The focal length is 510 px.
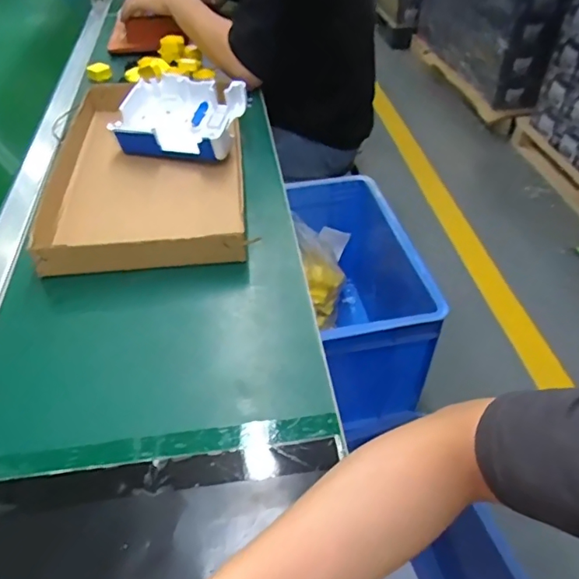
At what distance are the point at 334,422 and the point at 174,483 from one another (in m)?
0.148

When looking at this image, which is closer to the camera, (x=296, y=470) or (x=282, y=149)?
(x=296, y=470)

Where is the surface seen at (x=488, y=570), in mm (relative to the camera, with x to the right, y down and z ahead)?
(379, 537, 979)

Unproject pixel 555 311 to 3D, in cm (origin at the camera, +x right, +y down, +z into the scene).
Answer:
(84.6, 7.1, 163.3)

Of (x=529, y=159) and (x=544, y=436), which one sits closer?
(x=544, y=436)

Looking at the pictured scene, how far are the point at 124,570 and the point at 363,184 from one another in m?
0.854

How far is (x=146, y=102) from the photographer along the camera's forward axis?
2.742ft

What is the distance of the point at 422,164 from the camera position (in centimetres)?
215.0

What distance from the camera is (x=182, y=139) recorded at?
0.803 metres

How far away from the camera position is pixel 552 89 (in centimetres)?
210.5

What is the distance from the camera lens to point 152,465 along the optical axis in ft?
1.436

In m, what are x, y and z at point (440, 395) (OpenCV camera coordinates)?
(0.680, 0.479, 2.316)

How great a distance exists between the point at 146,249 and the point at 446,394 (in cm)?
198.3

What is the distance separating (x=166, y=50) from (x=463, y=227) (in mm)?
1279

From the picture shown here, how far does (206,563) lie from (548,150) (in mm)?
2121

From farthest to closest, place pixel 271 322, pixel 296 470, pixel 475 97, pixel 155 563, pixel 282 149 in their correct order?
pixel 475 97, pixel 282 149, pixel 271 322, pixel 296 470, pixel 155 563

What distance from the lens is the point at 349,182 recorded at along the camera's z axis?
1.054 meters

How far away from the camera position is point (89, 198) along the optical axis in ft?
2.404

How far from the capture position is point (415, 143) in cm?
229.8

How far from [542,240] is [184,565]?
5.763ft

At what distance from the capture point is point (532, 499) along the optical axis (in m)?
0.343

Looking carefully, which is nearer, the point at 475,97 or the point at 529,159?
the point at 529,159

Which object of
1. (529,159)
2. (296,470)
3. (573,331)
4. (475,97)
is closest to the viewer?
(296,470)
